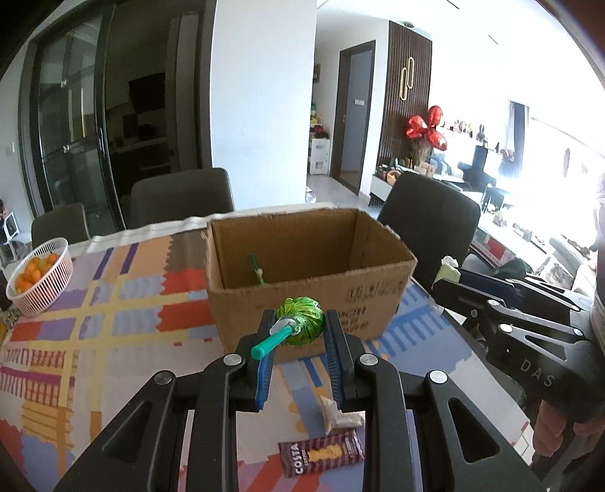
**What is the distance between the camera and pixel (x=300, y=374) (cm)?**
It's about 28.8 centimetres away.

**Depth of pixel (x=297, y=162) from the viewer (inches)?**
It's 55.9 inches away.

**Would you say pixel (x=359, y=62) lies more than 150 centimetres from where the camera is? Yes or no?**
Yes

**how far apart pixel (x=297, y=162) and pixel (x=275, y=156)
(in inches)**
roughly 5.9 inches

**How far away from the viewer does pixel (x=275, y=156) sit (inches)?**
The camera is 53.3 inches from pixel (x=275, y=156).

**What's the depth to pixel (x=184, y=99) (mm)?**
That's 1077 millimetres.

